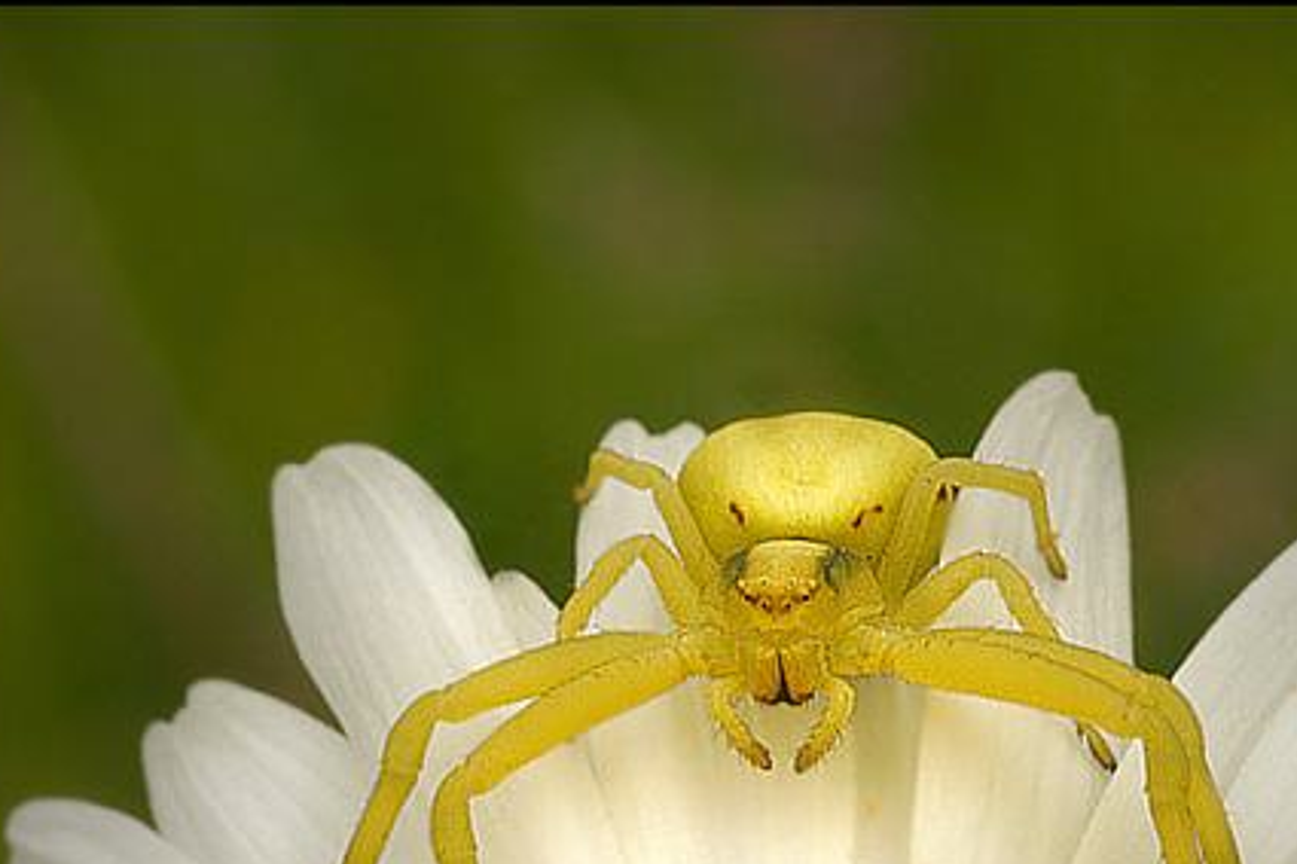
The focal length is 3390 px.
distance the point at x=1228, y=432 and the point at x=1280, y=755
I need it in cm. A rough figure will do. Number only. 3
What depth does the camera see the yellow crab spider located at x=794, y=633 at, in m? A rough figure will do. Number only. 0.07
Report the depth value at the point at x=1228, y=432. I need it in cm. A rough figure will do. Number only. 9
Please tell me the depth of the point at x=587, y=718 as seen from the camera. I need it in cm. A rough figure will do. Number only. 6
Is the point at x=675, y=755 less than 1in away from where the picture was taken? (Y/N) N
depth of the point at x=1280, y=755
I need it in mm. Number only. 61
